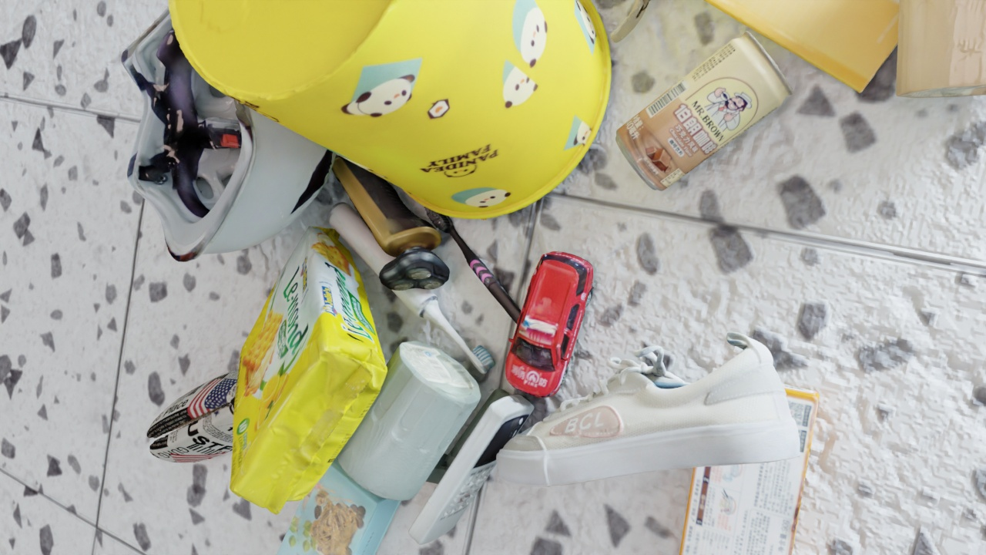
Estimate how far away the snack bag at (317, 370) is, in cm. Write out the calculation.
Opposite edges: (352, 257), (230, 490)
Actual size across the line of sight ≈ 22.9 cm
Size in pixels = sqrt((352 - 230)^2 + (490 - 257)^2) = 263 px
Focal length ≈ 710 px
Depth = focal length * actual size / size in pixels = 710 * 22.9 / 263 = 61.8 cm
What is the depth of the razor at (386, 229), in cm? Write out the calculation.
Opposite edges: (344, 159), (401, 290)
Actual size across the line of sight ≈ 13.0 cm
Size in pixels = sqrt((401 - 344)^2 + (290 - 159)^2) = 143 px
Depth = focal length * actual size / size in pixels = 710 * 13.0 / 143 = 64.5 cm
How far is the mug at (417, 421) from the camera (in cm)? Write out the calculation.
Opposite edges: (450, 356), (364, 488)
Actual size across the line of sight ≈ 13.2 cm
Size in pixels = sqrt((450 - 364)^2 + (488 - 356)^2) = 158 px
Depth = focal length * actual size / size in pixels = 710 * 13.2 / 158 = 59.3 cm
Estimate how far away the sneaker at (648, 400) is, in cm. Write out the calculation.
Opposite edges: (495, 461), (797, 428)
Actual size across the line of sight ≈ 22.1 cm
Size in pixels = sqrt((797 - 495)^2 + (461 - 428)^2) = 304 px
Depth = focal length * actual size / size in pixels = 710 * 22.1 / 304 = 51.6 cm
